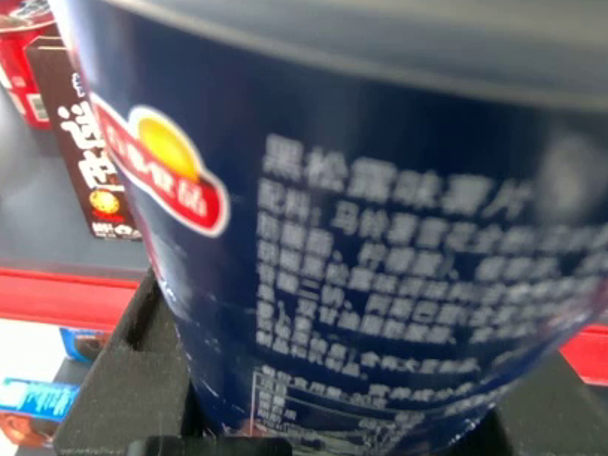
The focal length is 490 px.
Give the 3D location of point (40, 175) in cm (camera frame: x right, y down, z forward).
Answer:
(-23.3, -4.7, 41.1)

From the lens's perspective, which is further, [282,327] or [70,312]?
[70,312]

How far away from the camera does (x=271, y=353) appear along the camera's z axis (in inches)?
2.32

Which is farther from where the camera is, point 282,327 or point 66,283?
point 66,283

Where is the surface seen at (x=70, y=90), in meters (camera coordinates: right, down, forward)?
(-0.136, -0.080, 0.272)

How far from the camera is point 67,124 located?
28.7cm

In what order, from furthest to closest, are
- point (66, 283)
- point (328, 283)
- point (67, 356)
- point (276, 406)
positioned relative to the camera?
point (67, 356)
point (66, 283)
point (276, 406)
point (328, 283)

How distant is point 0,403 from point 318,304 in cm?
67.4

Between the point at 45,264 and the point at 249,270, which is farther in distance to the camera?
the point at 45,264

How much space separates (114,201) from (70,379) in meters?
0.467

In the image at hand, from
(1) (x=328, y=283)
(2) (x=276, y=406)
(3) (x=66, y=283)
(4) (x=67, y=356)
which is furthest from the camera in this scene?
(4) (x=67, y=356)

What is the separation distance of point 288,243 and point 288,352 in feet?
0.062

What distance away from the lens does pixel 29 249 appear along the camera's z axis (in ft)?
1.133

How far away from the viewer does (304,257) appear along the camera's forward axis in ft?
0.148

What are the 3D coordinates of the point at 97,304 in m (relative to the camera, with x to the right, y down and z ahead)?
(-0.149, 0.055, 0.337)

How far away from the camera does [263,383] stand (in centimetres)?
6.5

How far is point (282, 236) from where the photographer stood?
44 millimetres

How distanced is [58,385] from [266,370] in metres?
0.647

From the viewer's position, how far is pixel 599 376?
33.1 centimetres

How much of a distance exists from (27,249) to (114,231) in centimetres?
6.6

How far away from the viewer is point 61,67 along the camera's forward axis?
0.264m

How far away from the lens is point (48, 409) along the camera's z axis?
57.2 centimetres
